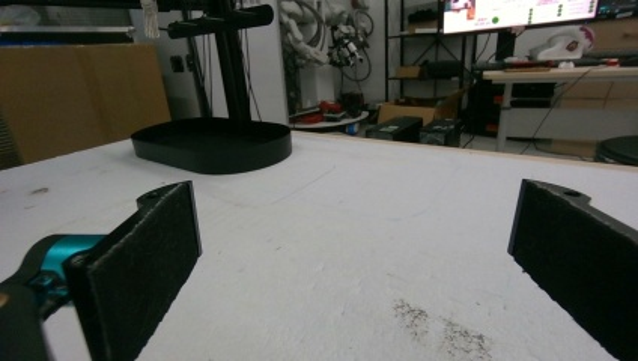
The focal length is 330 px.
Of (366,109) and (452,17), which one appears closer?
(452,17)

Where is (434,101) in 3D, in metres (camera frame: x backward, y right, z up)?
(-2.725, 0.964, 0.655)

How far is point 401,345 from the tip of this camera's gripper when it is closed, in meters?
0.093

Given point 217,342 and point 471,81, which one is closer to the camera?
point 217,342

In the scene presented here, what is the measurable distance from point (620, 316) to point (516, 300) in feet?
0.445

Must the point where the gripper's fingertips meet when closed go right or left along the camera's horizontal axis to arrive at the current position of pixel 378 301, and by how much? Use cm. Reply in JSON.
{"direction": "right", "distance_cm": 2.5}

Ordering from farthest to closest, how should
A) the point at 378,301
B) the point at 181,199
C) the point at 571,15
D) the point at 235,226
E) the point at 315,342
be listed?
the point at 571,15, the point at 235,226, the point at 378,301, the point at 315,342, the point at 181,199

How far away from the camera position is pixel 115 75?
1.775 metres

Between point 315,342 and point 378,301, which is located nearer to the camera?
point 315,342

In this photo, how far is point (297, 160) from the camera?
434 mm

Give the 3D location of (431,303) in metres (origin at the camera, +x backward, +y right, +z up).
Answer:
(-0.182, 0.063, -0.069)

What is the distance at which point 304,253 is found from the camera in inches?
9.29

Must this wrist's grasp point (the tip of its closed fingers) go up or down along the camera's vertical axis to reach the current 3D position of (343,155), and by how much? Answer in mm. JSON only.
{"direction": "up", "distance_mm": 39}

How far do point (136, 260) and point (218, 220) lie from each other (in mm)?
235

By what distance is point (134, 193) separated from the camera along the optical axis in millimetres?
370

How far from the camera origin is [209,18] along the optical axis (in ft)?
1.568

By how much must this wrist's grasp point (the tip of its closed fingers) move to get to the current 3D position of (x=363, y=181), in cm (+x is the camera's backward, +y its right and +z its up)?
(-23.7, 3.9, 0.5)

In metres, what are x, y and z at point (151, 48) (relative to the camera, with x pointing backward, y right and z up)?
(-1.922, -0.990, 0.776)

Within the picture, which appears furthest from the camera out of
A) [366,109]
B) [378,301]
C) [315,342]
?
[366,109]

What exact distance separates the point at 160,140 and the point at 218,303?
0.467m

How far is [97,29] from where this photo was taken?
206.3 centimetres

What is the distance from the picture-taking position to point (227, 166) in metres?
0.398

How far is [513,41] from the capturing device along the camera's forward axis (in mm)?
1496

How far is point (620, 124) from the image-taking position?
1.425 meters

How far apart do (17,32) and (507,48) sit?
2663 mm

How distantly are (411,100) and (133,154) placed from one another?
2624mm

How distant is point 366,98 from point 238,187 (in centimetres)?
335.4
